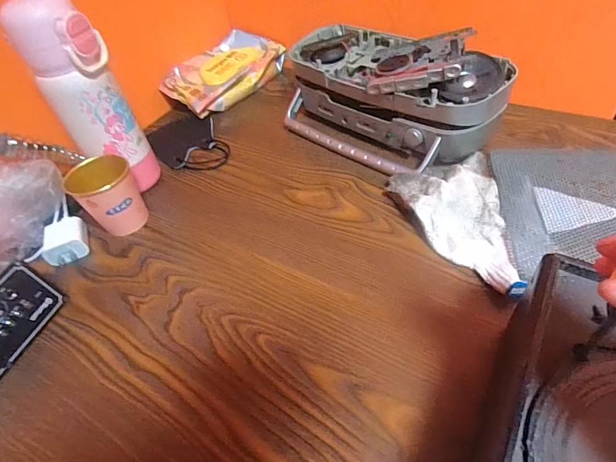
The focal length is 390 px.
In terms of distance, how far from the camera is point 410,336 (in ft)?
1.074

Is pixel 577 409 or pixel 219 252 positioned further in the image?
pixel 219 252

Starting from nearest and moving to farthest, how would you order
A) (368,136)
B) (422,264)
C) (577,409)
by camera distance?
(577,409), (422,264), (368,136)

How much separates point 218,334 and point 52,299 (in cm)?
17.0

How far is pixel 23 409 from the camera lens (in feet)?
1.060

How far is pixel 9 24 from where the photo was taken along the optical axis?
0.331 m

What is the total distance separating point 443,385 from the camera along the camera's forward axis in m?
0.299

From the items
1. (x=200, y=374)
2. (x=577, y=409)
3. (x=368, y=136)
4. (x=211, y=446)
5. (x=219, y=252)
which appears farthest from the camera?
(x=368, y=136)

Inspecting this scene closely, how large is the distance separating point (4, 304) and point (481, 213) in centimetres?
44.8

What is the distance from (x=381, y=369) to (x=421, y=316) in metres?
0.060

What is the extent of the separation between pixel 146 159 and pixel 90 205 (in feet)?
0.353

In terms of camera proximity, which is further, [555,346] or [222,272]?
[222,272]

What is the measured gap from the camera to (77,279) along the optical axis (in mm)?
406

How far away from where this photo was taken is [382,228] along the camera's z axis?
0.409 meters

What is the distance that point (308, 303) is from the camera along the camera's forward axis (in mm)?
361

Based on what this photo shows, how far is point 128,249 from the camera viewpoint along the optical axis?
432mm

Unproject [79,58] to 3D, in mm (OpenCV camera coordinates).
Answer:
(-211, -160, 360)

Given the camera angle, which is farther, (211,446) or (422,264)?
(422,264)

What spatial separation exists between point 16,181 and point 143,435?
1.057 ft

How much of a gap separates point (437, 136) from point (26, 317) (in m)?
0.447

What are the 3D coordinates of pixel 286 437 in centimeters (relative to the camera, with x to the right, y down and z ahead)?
(-1.6, 15.1, 28.5)

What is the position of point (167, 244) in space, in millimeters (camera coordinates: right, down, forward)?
(-155, 15, 432)

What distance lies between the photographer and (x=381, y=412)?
0.292 meters
